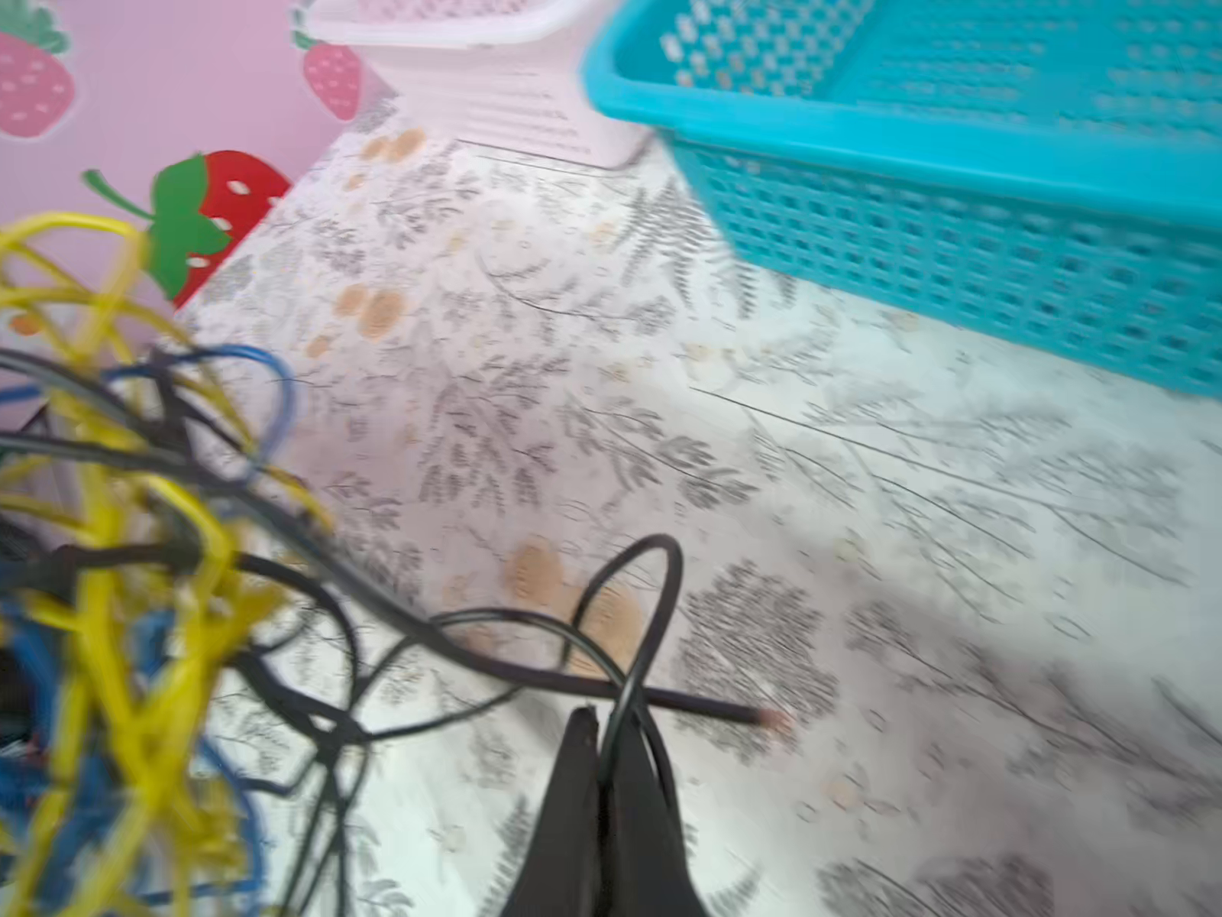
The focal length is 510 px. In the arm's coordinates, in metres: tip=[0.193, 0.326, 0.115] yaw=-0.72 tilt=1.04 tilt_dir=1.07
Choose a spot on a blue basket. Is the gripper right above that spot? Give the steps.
Blue basket: at (1058, 173)
Spot straight below the gripper: (703, 751)
Gap right in the picture ≈ 0.105 m
Gap up in the picture ≈ 0.093 m
Picture right, in the arm's axes = (cos(yaw), sin(yaw)) = (cos(-0.72), sin(-0.72)) = (0.752, -0.659)
Picture up, in the arm's axes = (-sin(yaw), cos(yaw)) = (0.659, 0.752)
Move = gap right × picture right + gap up × picture up = 0.105 × (0.752, -0.659) + 0.093 × (0.659, 0.752) = (0.140, 0.001) m
Target = tip + move = (0.193, 0.326) + (0.140, 0.001) = (0.333, 0.327) m
Distance to move = √(0.140² + 0.001²) = 0.140 m
Lined up (within 0.02 m)? 0.140 ≥ 0.02, so no
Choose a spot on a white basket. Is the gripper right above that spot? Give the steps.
White basket: at (518, 49)
Spot straight below the gripper: (703, 751)
Gap right in the picture ≈ -0.037 m
Gap up in the picture ≈ 0.264 m
Picture right, in the arm's axes = (cos(yaw), sin(yaw)) = (cos(-0.72), sin(-0.72)) = (0.752, -0.659)
Picture up, in the arm's axes = (-sin(yaw), cos(yaw)) = (0.659, 0.752)
Move = gap right × picture right + gap up × picture up = -0.037 × (0.752, -0.659) + 0.264 × (0.659, 0.752) = (0.146, 0.223) m
Target = tip + move = (0.193, 0.326) + (0.146, 0.223) = (0.339, 0.549) m
Distance to move = √(0.146² + 0.223²) = 0.267 m
Lined up (within 0.02 m)? 0.267 ≥ 0.02, so no
